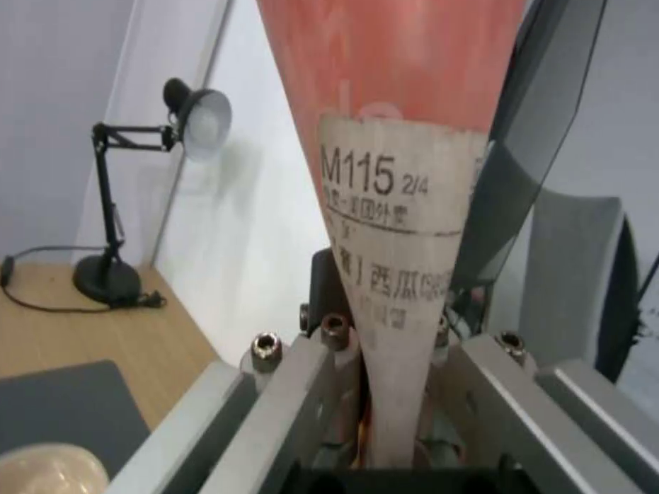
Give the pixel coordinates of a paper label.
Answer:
[398,223]

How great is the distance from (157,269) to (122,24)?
0.60 metres

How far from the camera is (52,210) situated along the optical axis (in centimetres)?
113.8

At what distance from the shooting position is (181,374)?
29.99 inches

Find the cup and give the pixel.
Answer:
(395, 95)

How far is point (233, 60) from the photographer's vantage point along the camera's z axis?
0.88m

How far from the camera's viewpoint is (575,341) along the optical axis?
3.959ft

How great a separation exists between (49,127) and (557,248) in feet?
5.86

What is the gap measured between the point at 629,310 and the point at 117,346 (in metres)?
1.55

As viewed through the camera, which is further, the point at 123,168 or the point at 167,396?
the point at 123,168

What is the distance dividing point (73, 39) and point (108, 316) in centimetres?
66.7

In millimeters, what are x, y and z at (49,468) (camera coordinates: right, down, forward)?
(-357, 213, 440)

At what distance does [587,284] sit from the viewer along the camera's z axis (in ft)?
3.81

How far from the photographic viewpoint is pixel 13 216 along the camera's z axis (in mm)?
1069

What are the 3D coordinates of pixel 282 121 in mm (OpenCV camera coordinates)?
(-109, -216, 789)

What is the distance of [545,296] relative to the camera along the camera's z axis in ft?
4.56

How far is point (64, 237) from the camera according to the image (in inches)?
47.12
